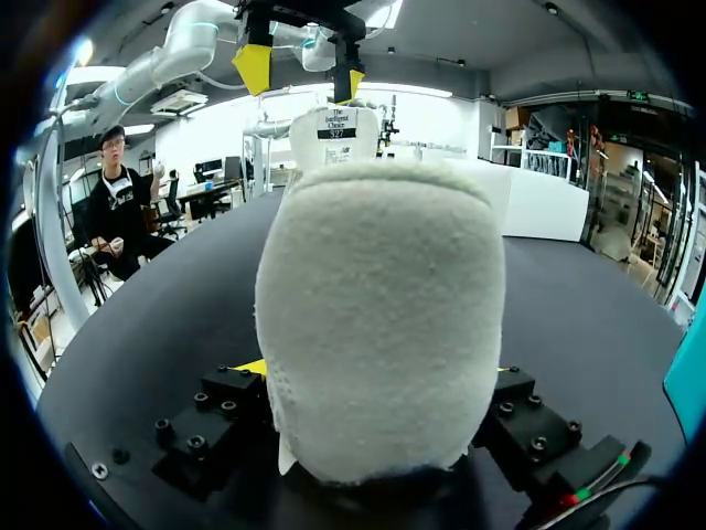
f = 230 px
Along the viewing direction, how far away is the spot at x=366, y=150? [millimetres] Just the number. 162
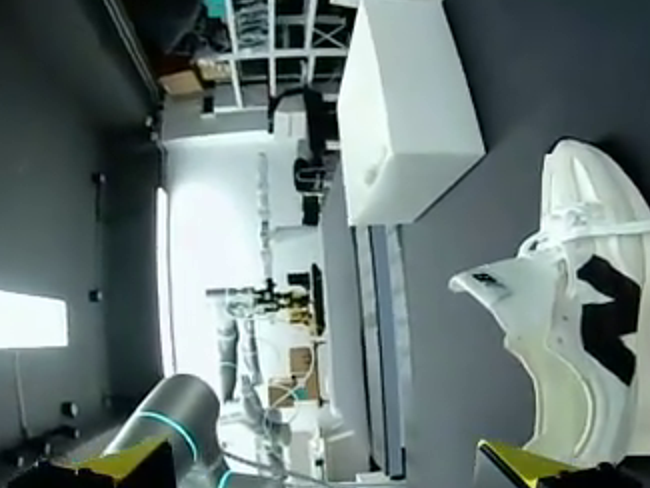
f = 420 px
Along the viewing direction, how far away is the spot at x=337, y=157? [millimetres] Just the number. 4049
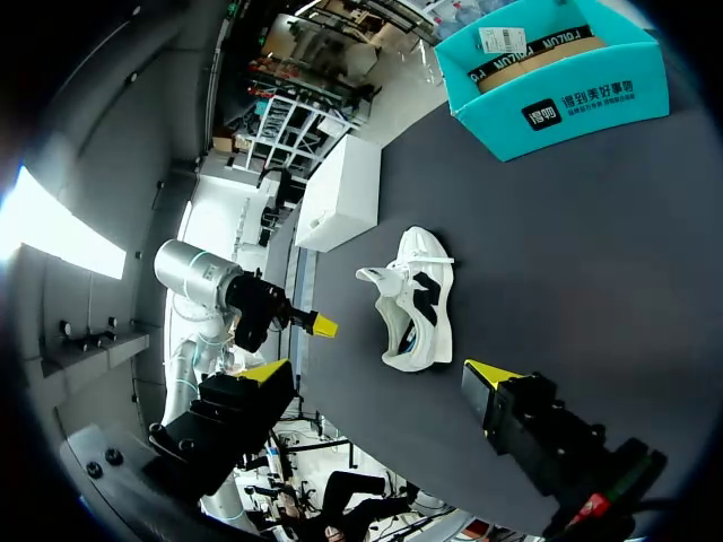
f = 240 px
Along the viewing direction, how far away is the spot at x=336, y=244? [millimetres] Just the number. 877
